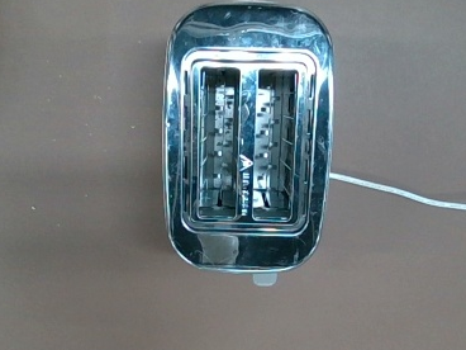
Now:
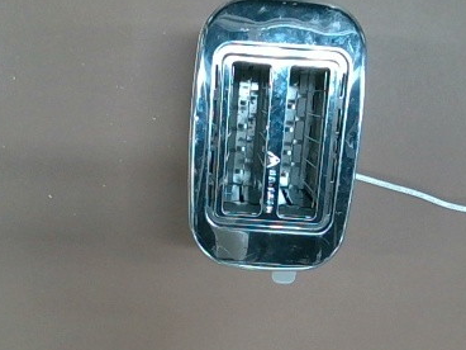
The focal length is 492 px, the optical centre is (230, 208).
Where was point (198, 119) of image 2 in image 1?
[169, 126]
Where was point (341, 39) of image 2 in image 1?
[307, 41]
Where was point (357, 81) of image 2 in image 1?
[326, 82]
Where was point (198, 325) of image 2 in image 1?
[186, 330]
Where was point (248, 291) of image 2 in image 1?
[235, 294]
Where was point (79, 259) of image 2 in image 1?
[64, 269]
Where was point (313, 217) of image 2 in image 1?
[288, 218]
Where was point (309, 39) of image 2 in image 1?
[275, 42]
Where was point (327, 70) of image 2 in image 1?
[295, 72]
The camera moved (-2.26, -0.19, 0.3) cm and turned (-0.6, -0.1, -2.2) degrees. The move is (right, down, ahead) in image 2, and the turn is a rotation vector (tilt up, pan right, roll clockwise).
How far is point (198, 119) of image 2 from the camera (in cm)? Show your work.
Match in image 1: (169, 126)
Lens distortion: small
Without the rotation = (169, 126) rotated by (0.6, 0.1, 2.2) degrees = (173, 118)
Disparity in x = 173 - 198 = -25 px
Pixels from centre = 173 - 230 = -57 px
Depth = (focal length × move right - pixels from centre × move ahead) / disparity = (492 × (-2.26) - (-57) × 0.3) / (-25) = (-1111.92 - (-17.1)) / (-25) = -1094.82 / (-25) = 43.8 cm
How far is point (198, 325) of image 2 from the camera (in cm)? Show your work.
Match in image 1: (186, 330)
Lens distortion: small
Without the rotation = (186, 330) rotated by (0.6, 0.1, 2.2) degrees = (182, 323)
Disparity in x = 182 - 198 = -16 px
Pixels from centre = 182 - 230 = -48 px
Depth = (focal length × move right - pixels from centre × move ahead) / disparity = (492 × (-2.26) - (-48) × 0.3) / (-16) = (-1111.92 - (-14.4)) / (-16) = -1097.52 / (-16) = 68.6 cm
